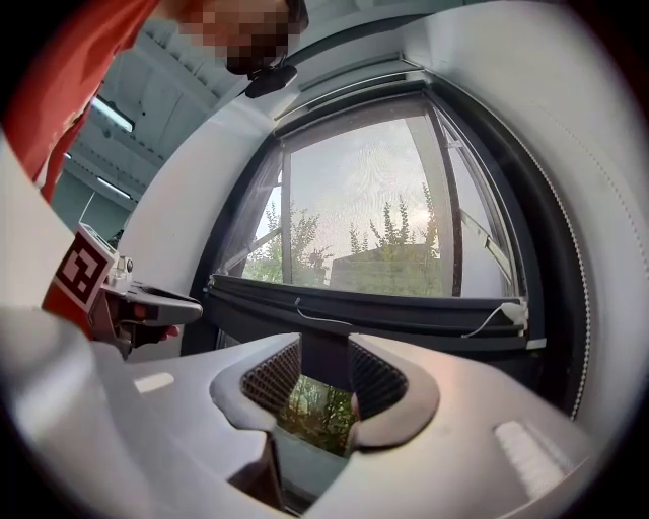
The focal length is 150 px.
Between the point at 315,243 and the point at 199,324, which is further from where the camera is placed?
the point at 315,243

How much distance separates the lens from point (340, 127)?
0.540m

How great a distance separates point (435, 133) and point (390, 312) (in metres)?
0.601

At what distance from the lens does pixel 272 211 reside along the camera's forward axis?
66.3cm

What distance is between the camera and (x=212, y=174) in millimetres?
414

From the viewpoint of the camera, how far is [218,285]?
1.226ft

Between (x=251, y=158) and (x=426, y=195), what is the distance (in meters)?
0.689

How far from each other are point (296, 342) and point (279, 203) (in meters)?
0.699

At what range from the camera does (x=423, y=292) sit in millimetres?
458

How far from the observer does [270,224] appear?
2.146 feet

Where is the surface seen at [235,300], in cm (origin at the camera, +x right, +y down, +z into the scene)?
(-19.2, 9.1, 30.9)

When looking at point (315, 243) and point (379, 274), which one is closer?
point (379, 274)

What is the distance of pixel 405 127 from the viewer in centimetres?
44.8

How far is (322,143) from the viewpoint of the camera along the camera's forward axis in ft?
2.026

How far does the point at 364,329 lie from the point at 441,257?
428 millimetres

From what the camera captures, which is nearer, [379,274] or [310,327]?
[310,327]

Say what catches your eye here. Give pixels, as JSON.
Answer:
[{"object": "thin white cord", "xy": [323, 319]}]

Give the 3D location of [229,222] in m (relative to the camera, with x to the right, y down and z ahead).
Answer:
(-0.310, -0.124, 0.461)
